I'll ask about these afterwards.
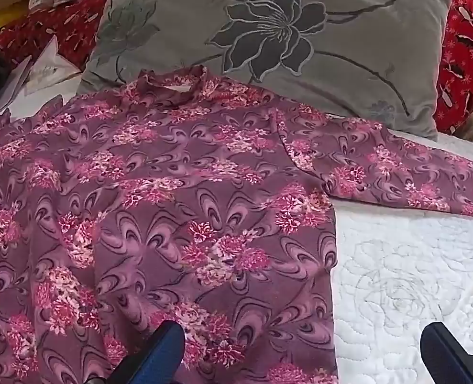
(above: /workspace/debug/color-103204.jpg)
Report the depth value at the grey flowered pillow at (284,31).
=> around 39.2 cm
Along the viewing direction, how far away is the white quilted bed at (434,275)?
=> around 23.0 cm
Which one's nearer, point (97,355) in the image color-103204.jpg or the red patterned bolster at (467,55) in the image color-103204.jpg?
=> point (97,355) in the image color-103204.jpg
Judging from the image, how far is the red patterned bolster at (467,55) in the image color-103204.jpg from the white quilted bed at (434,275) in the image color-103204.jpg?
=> around 48.6 cm
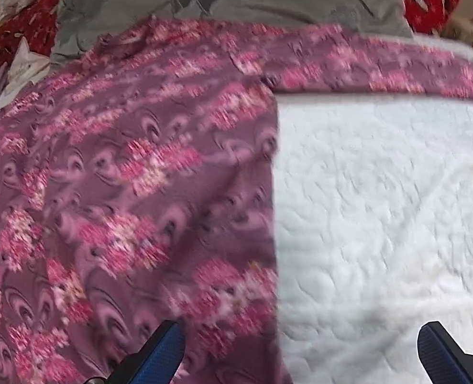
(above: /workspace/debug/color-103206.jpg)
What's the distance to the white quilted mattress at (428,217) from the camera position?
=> around 17.5 cm
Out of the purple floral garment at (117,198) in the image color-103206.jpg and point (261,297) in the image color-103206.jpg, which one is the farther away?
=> the purple floral garment at (117,198) in the image color-103206.jpg
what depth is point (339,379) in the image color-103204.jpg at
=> around 17.4 cm
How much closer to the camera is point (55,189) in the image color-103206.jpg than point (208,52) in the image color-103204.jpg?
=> 21.3 cm
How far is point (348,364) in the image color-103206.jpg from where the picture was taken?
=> around 13.4 cm
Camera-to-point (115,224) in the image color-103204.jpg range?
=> around 24.3 cm
